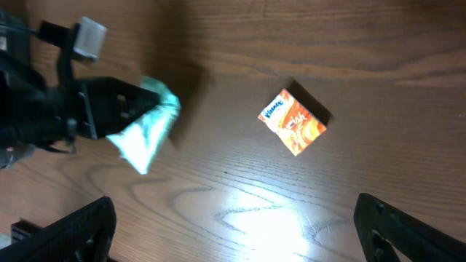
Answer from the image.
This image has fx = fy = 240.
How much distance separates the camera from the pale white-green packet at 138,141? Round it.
0.36 m
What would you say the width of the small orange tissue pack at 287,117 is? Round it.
0.05 m
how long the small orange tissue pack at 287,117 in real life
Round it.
0.07 m
